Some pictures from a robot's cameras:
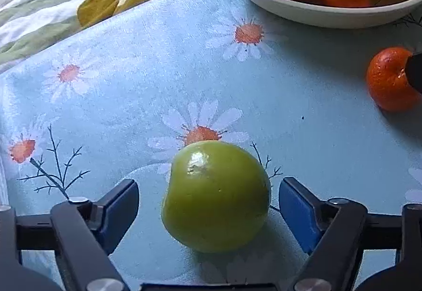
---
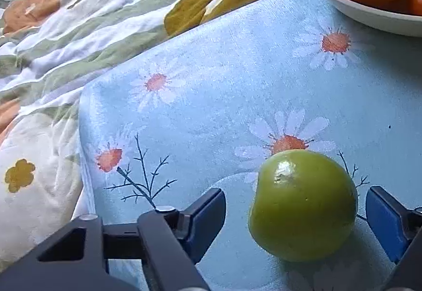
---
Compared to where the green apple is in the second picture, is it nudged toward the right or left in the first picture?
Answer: left
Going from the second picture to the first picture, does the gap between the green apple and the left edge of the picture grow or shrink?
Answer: shrink
